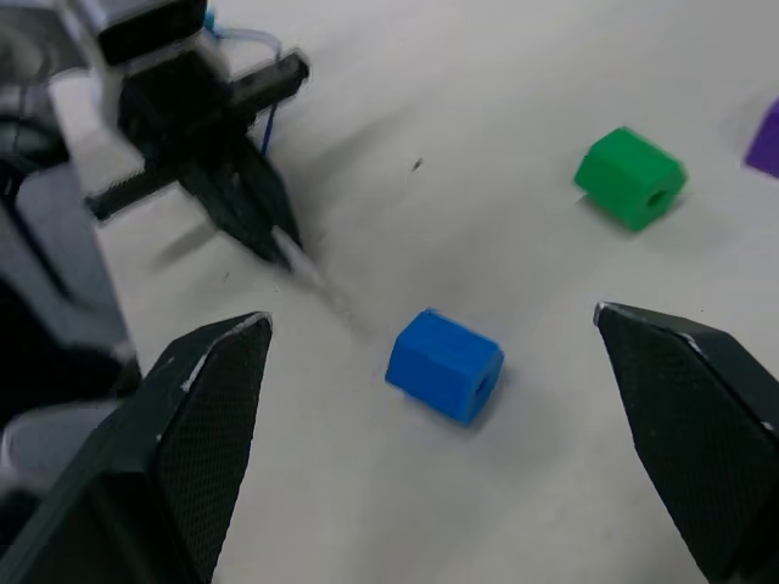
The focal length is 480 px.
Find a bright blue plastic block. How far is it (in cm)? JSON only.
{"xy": [444, 364], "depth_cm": 14.9}
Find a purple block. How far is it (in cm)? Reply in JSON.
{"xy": [763, 152], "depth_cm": 19.9}
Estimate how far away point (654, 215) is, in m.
0.194
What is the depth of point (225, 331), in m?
0.081
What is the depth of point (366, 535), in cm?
15.3
